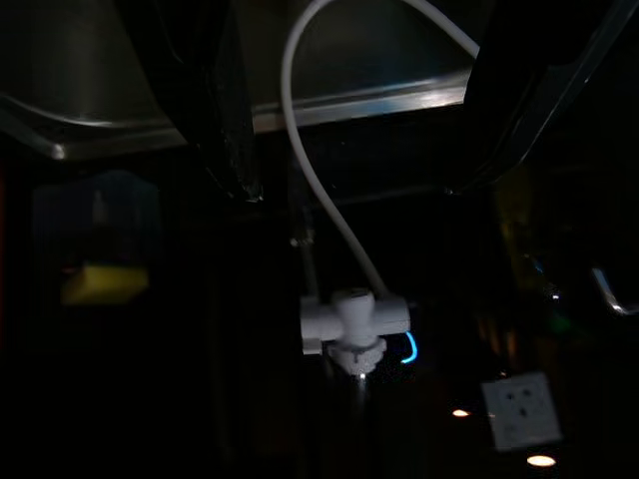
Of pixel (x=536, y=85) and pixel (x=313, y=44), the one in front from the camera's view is pixel (x=536, y=85).
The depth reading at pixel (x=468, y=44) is 0.415 meters.
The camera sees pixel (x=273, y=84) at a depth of 0.444 meters.
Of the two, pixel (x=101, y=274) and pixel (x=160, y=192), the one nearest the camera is pixel (x=101, y=274).
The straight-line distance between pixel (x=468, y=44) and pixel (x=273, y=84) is 0.216 meters.
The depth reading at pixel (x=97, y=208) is 0.451 meters.
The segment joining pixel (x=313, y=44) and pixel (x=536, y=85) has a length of 0.428 meters.
